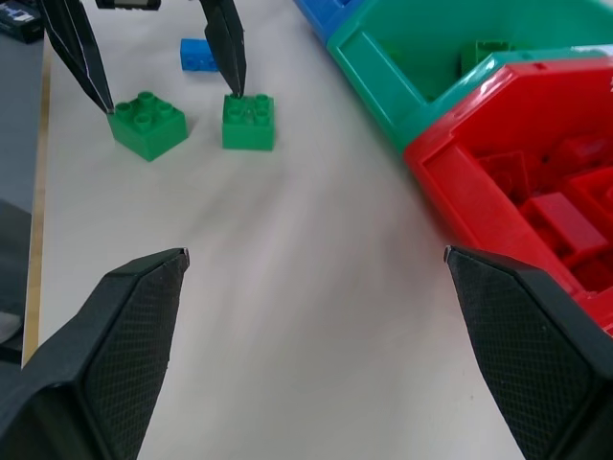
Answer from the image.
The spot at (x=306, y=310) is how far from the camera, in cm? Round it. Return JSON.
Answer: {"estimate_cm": 18}
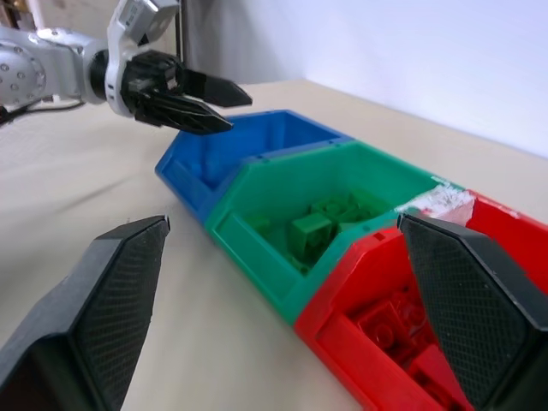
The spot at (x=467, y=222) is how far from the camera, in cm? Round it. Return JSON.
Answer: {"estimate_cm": 26}
